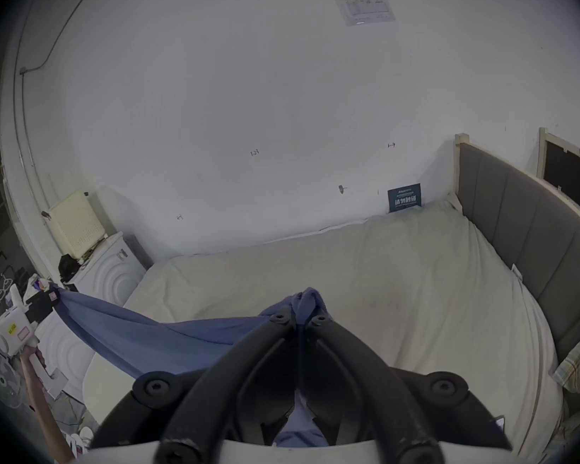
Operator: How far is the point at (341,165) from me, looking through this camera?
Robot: 857 millimeters
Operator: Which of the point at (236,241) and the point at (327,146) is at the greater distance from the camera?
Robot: the point at (236,241)
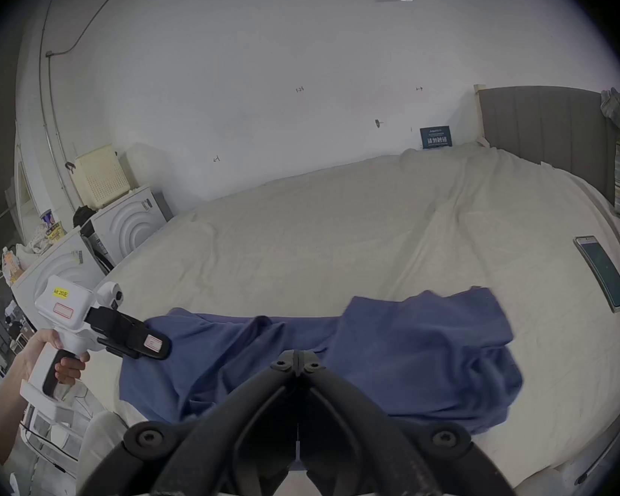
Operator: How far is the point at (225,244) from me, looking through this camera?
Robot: 543 millimeters
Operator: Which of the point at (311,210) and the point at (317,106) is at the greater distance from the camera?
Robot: the point at (317,106)
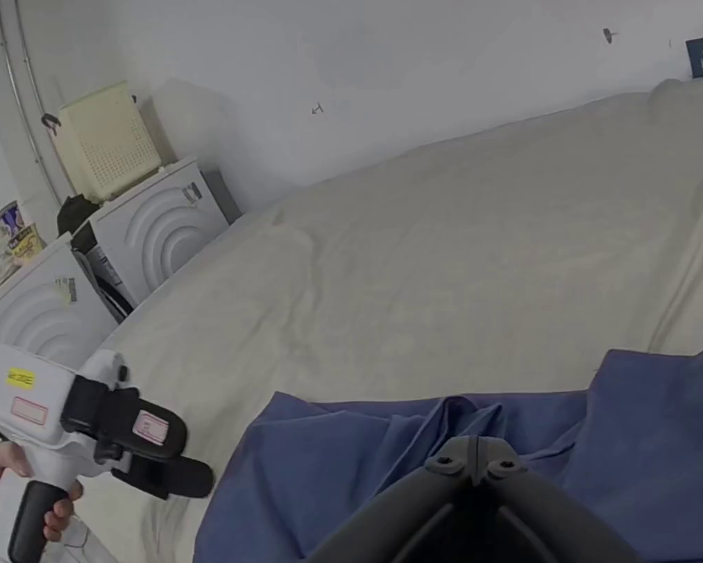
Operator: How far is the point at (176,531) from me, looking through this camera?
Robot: 305 millimeters
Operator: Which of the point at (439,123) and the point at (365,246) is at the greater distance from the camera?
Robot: the point at (439,123)
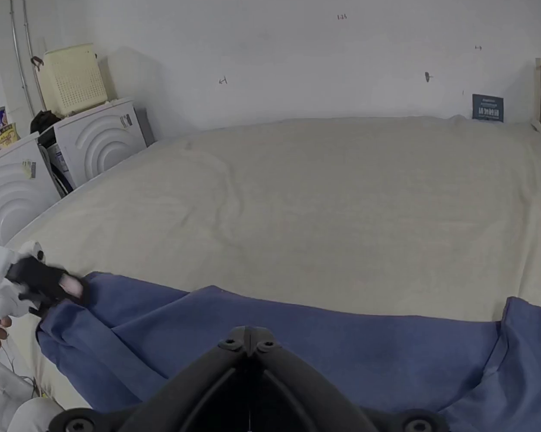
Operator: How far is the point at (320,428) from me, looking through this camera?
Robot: 45 millimeters
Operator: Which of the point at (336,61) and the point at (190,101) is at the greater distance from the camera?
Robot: the point at (190,101)
